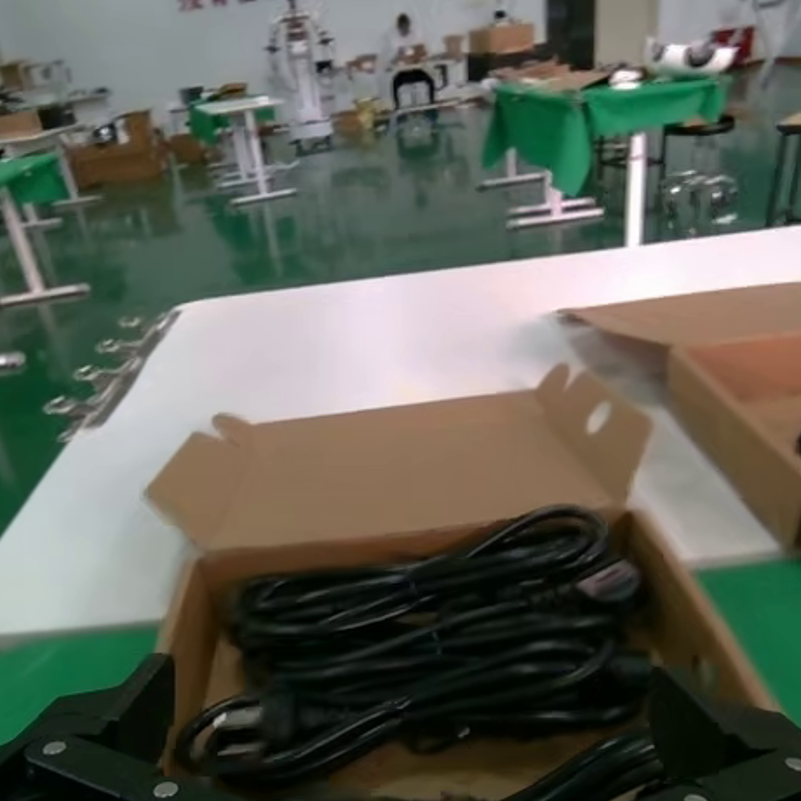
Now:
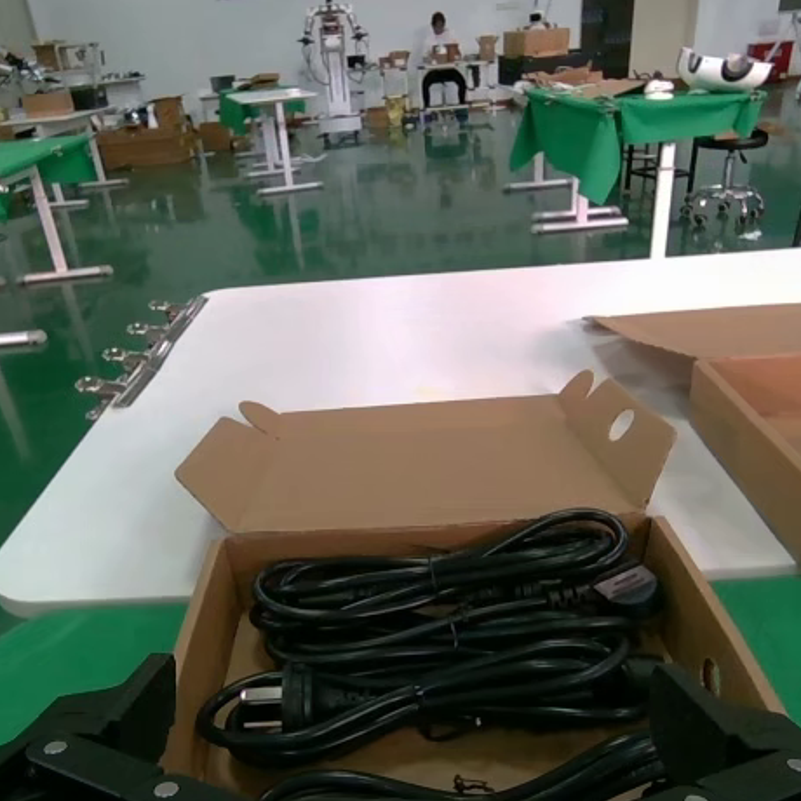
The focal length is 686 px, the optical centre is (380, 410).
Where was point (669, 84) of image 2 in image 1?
[634, 74]
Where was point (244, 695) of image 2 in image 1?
[222, 720]
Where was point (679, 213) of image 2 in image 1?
[653, 200]
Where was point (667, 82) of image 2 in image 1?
[632, 72]
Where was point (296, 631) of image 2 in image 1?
[276, 648]
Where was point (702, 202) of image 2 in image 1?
[674, 189]
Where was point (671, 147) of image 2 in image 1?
[640, 136]
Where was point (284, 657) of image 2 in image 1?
[264, 676]
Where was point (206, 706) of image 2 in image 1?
[182, 733]
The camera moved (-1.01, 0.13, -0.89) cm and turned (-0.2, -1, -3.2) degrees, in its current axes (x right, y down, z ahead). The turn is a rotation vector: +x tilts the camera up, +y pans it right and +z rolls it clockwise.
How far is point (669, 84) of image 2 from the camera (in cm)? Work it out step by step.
Match in image 1: (634, 74)
Lens distortion: small
Corrected for the turn = (634, 74) rotated by (0.2, 1, 3.2) degrees = (667, 84)
Disparity in x = 667 − 669 = -2 px, too small to triangulate
Depth ≈ 298.8 cm
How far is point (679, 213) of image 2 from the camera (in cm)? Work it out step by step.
Match in image 1: (653, 200)
Lens distortion: small
Corrected for the turn = (653, 200) rotated by (0.2, 1, 3.2) degrees = (679, 212)
Disparity in y = 212 − 213 = -1 px, too small to triangulate
Depth ≈ 432.6 cm
